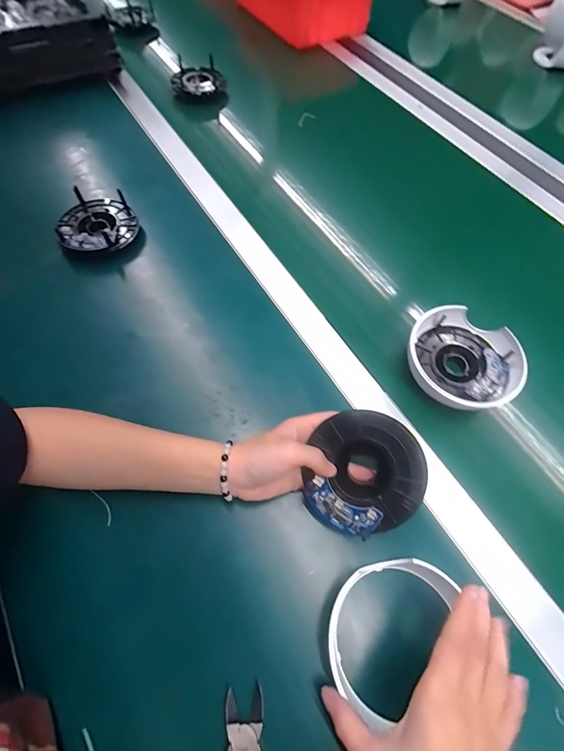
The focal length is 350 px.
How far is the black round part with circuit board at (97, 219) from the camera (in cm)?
46.4
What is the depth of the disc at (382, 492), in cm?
30.1
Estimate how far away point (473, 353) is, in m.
0.364
